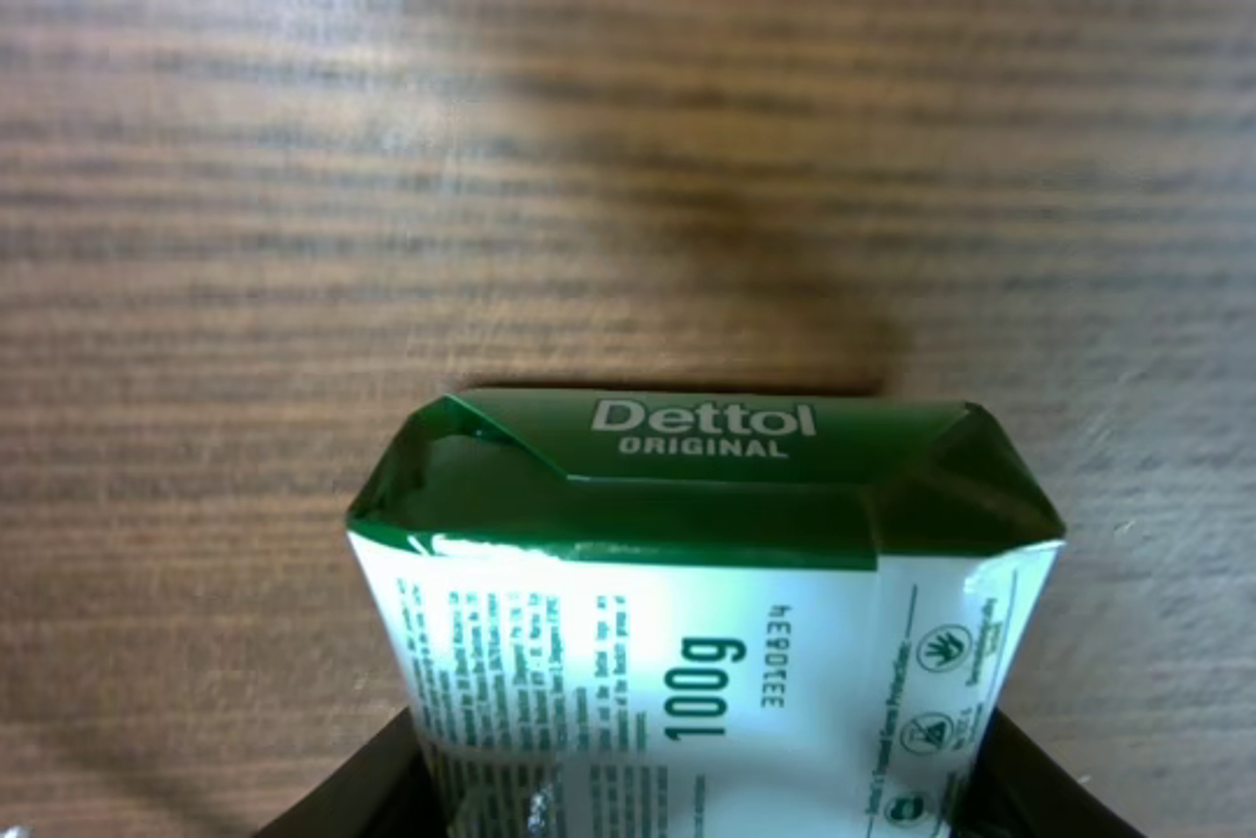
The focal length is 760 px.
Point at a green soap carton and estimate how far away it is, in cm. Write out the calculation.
Pixel: (708, 583)
Edge pixels: (382, 613), (1029, 613)
Apparent size = 1029 - 382 = 647 px
Real size ~ 5.0 cm
Distance = focal length * real size / apparent size = 760 * 5.0 / 647 = 5.9 cm
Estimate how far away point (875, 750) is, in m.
0.064
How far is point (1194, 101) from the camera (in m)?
0.071
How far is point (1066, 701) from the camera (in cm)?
10.7
